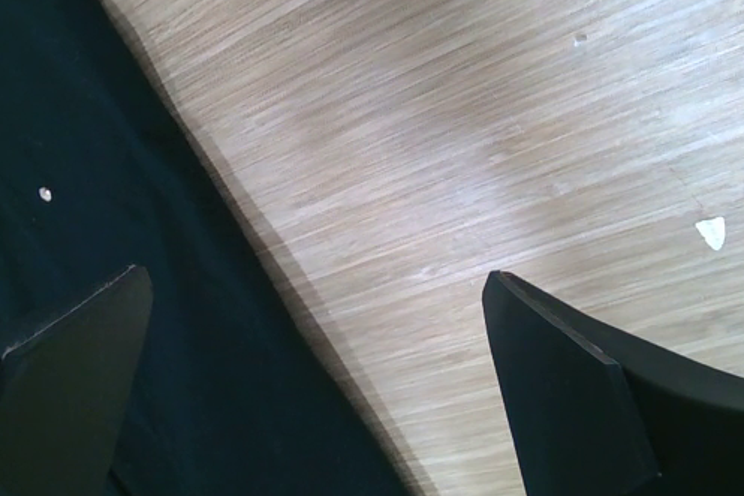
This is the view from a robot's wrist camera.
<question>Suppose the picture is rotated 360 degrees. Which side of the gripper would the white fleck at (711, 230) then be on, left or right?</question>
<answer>right</answer>
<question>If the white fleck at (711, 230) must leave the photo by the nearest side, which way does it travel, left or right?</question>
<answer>right</answer>
